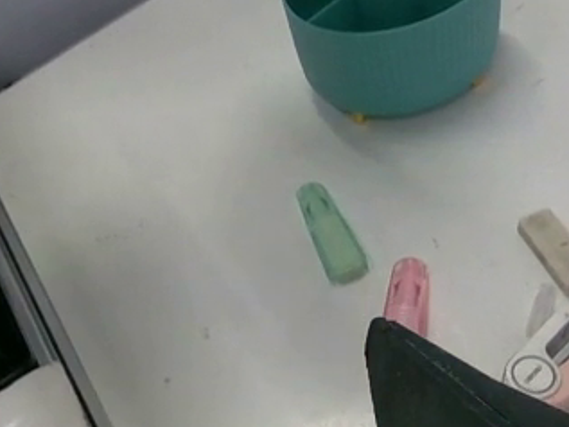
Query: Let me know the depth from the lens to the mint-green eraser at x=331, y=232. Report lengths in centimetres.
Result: 48.1 centimetres.
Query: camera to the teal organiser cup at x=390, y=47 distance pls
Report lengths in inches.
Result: Around 18.6 inches.
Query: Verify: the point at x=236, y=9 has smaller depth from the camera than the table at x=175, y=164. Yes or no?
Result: no
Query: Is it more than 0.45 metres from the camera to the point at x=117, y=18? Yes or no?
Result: yes
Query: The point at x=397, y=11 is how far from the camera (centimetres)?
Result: Looks like 50.3 centimetres.
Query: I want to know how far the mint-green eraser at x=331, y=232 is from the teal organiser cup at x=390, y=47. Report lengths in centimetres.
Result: Best guess: 12.6 centimetres.
